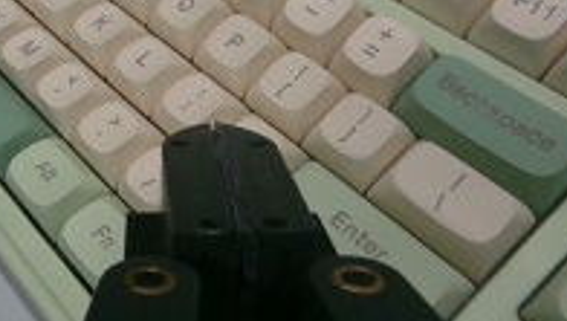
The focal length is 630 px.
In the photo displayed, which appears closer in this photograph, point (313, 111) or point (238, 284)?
point (238, 284)

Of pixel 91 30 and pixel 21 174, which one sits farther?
pixel 91 30

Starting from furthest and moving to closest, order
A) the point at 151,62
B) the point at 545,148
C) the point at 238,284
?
the point at 151,62 > the point at 545,148 > the point at 238,284

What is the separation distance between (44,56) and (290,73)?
0.065 metres

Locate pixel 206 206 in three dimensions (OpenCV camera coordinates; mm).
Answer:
(-10, 6, 81)

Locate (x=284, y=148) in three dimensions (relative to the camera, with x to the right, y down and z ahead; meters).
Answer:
(0.000, -0.003, 0.144)

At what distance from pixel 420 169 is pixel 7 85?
0.350ft

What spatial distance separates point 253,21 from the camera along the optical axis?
15.9 cm

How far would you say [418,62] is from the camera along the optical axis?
0.148m

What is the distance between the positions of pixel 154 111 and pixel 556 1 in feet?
0.300

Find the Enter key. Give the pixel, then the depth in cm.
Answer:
[365,235], 13.1 cm

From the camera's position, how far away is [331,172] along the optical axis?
0.143 meters

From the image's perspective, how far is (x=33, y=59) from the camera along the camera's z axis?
0.158m

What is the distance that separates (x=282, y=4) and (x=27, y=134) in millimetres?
72

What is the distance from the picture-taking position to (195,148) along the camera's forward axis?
0.317 feet

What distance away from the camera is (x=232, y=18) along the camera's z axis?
0.523ft

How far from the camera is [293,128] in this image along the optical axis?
146 millimetres

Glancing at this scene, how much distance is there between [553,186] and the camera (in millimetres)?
133
